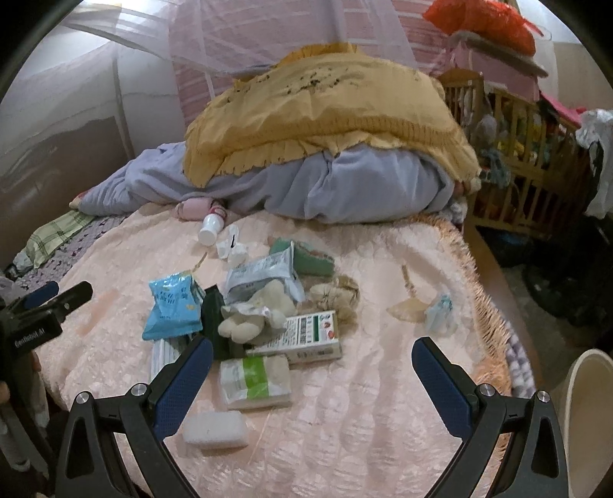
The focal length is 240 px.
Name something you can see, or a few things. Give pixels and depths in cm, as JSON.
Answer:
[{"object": "green-striped packet", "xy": [255, 379], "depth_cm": 21.6}, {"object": "bed", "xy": [364, 441], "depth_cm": 16.4}]

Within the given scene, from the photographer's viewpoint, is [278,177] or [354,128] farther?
[278,177]

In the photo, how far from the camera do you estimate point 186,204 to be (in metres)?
0.562

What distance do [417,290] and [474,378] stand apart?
0.144 meters

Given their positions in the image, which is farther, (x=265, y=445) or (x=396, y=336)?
(x=396, y=336)

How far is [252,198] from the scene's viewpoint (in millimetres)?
492

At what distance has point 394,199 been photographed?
0.357m

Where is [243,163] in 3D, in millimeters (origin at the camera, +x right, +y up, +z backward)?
(-143, 237, -471)

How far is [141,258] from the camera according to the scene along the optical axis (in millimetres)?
477

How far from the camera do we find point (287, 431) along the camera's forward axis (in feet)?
0.606

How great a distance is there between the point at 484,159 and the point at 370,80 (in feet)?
2.085

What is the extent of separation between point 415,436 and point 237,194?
0.541 meters

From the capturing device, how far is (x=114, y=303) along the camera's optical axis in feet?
1.200

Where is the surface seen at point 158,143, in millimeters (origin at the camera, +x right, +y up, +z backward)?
(-1367, 1155, -1594)

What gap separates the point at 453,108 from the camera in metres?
0.775

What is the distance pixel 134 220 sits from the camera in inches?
25.31

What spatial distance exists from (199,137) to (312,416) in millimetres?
609

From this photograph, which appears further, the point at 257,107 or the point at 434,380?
the point at 257,107
